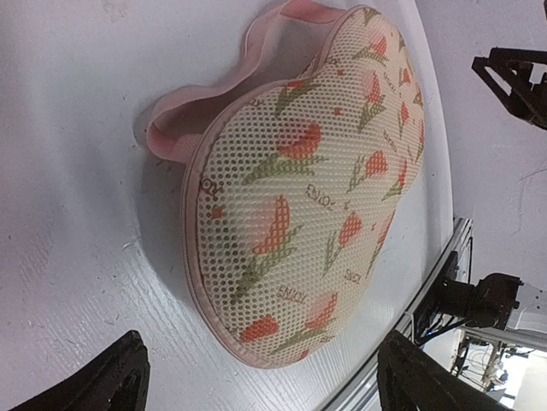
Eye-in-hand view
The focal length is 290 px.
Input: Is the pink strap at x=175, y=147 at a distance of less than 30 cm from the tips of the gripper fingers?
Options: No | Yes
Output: Yes
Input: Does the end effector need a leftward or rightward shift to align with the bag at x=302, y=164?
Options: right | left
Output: right
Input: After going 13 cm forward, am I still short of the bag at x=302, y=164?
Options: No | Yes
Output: No
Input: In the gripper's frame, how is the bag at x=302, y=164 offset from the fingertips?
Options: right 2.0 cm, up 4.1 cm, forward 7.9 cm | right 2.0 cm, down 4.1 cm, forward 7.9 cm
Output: right 2.0 cm, up 4.1 cm, forward 7.9 cm
